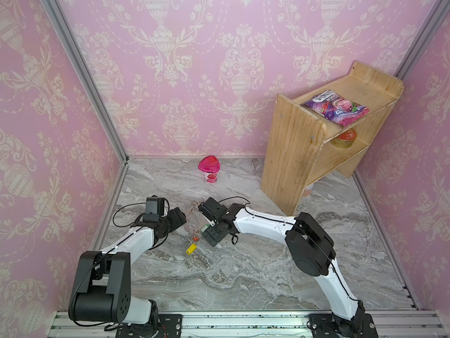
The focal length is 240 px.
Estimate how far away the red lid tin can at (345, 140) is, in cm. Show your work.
Actual size ≈ 10.1 cm
Endpoints: (334, 146), (356, 134)
Size in pixels = √((356 − 334)² + (146 − 134)²) = 25 px
Distance from the camera = focal length × actual size / size in pixels = 240 × 10.1 / 25 = 97.0 cm
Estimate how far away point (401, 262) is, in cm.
92.5
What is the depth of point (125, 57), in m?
0.891
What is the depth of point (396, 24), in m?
0.800
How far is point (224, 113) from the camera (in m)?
1.078
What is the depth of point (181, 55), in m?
0.886
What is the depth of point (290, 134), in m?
0.764
